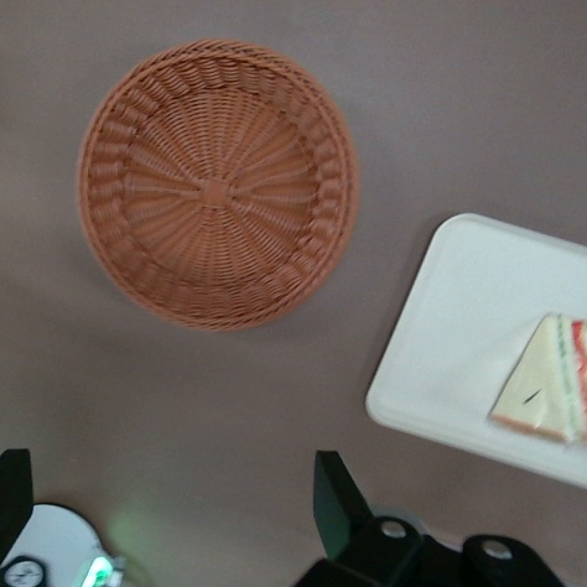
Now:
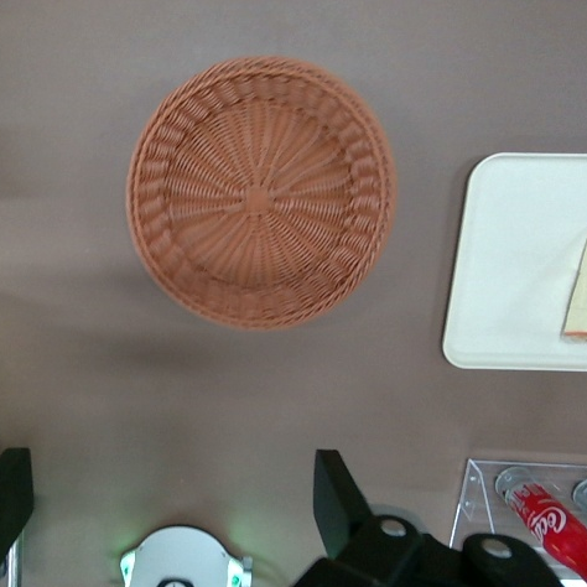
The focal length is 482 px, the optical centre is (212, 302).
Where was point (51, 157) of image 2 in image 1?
[21, 92]
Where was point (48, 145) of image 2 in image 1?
[21, 78]
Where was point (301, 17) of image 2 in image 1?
[308, 20]
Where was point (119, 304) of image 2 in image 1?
[53, 261]
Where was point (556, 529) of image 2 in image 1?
out of view
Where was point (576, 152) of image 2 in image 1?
[547, 235]
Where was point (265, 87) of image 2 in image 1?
[251, 78]
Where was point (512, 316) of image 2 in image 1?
[444, 384]
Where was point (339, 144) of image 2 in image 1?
[313, 159]
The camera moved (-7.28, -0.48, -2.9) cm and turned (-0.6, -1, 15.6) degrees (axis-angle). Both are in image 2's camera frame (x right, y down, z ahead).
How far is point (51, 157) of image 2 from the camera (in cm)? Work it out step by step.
Same point in image 1: (21, 92)
Lens distortion: small
Corrected for the turn = (21, 92) rotated by (0.6, 1, -15.6) degrees = (-20, 146)
Shift in x = -20 − 51 = -71 px
Pixels from centre = -20 − 212 = -232 px
Depth = (focal length × move right − pixels from centre × move ahead) / shift = (482 × (-7.28) − (-232) × (-2.9)) / (-71) = (-3508.96 − 672.8) / (-71) = -4181.76 / (-71) = 58.9 cm
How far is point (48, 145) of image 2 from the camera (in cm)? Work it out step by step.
Same point in image 1: (21, 78)
Lens distortion: small
Corrected for the turn = (21, 78) rotated by (0.6, 1, -15.6) degrees = (-24, 132)
Shift in x = -24 − 48 = -72 px
Pixels from centre = -24 − 212 = -236 px
Depth = (focal length × move right − pixels from centre × move ahead) / shift = (482 × (-7.28) − (-236) × (-2.9)) / (-72) = (-3508.96 − 684.4) / (-72) = -4193.36 / (-72) = 58.2 cm
